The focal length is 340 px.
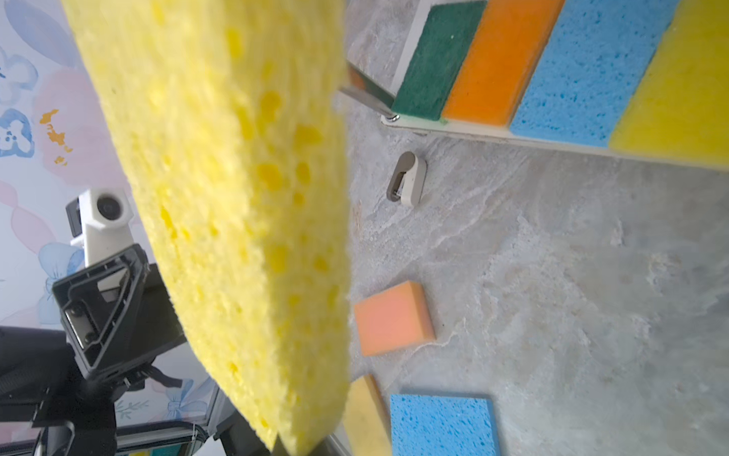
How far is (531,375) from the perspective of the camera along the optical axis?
374mm

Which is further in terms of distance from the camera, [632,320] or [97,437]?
[632,320]

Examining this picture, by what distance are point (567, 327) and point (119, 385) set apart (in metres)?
0.42

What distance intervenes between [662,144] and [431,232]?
235mm

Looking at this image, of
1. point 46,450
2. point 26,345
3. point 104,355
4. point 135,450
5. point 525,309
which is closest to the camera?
point 104,355

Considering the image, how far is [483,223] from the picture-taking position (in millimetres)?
434

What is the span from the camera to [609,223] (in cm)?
36.2

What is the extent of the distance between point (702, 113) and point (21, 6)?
0.70 meters

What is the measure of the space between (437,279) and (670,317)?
20.3cm

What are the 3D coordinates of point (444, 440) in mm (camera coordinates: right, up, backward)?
(87, -224, -394)

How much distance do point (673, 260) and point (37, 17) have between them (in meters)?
0.74

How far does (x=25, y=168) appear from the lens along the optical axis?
0.41 meters

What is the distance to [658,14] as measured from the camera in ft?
0.98

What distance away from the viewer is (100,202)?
9.91 inches

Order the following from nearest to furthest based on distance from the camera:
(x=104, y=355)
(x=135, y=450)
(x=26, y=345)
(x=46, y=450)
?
(x=104, y=355) → (x=26, y=345) → (x=46, y=450) → (x=135, y=450)

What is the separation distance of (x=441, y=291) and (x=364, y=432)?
0.685 ft

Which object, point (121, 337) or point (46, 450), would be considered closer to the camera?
point (121, 337)

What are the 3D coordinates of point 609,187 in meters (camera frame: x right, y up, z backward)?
(0.221, 0.033, -0.368)

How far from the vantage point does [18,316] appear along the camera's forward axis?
1.485 ft

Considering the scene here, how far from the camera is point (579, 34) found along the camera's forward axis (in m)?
0.33

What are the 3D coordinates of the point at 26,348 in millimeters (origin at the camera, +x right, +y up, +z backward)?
(-267, -89, -221)

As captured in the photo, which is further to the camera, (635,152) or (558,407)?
(558,407)

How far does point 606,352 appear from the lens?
0.34m
